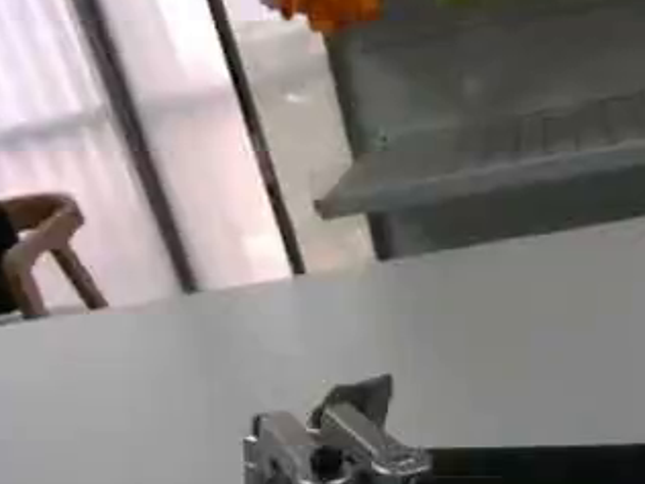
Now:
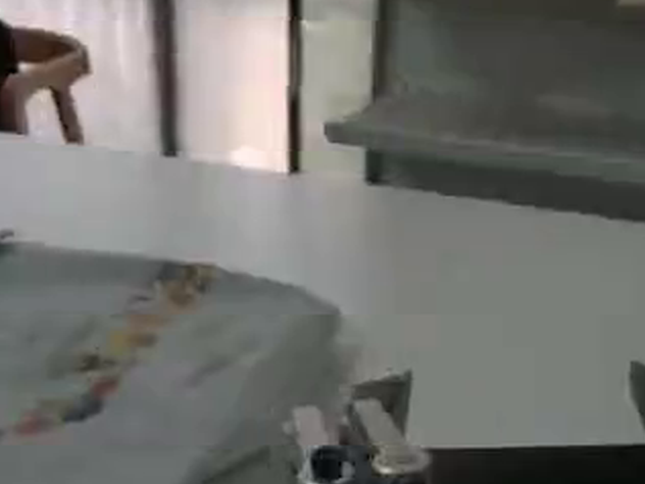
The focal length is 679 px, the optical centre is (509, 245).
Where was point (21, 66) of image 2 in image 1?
[20, 235]
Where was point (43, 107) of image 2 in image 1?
[54, 266]
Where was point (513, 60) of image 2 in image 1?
[480, 77]
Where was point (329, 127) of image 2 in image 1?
[319, 205]
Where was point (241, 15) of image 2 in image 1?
[211, 117]
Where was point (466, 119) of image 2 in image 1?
[450, 152]
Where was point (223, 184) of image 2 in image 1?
[212, 314]
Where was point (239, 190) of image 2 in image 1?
[230, 316]
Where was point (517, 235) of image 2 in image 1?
[522, 275]
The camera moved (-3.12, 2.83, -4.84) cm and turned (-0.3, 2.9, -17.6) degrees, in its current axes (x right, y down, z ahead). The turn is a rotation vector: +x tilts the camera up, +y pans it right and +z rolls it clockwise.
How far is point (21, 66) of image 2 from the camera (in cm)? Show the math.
Same point in image 1: (20, 235)
Lens distortion: too large to triangulate
Estimated depth ≈ 179.7 cm
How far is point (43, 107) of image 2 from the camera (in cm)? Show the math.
Same point in image 1: (54, 266)
Lens distortion: too large to triangulate
Estimated depth ≈ 191.3 cm
